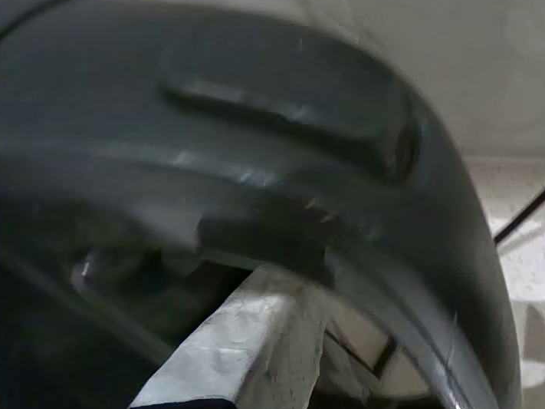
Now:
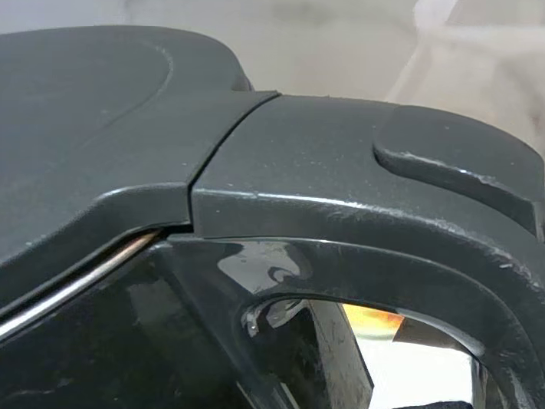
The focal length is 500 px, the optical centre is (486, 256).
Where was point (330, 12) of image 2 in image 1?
out of view
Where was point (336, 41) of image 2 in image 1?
out of view
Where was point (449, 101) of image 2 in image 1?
out of view
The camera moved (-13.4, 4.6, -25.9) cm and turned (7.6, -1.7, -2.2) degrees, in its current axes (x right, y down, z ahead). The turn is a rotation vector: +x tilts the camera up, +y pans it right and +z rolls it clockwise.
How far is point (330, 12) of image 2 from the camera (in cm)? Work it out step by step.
Match in image 1: out of view, so can't triangulate
Depth ≈ 47.9 cm
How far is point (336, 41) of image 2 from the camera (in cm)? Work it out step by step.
Match in image 1: out of view, so can't triangulate
Depth ≈ 49.8 cm
